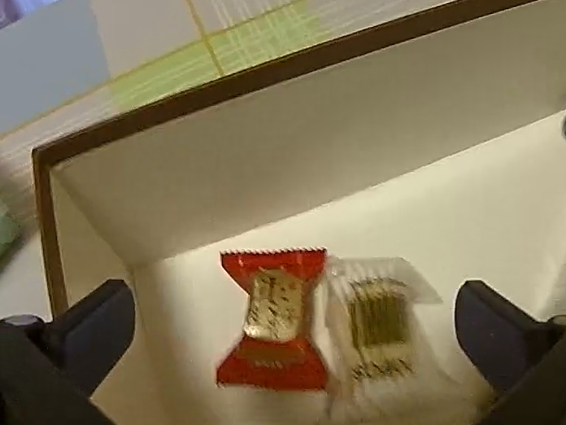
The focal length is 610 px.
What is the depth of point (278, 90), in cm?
24.2
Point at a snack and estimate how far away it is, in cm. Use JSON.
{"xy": [276, 353], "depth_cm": 26.0}
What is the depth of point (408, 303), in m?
0.265
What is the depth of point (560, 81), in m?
0.315
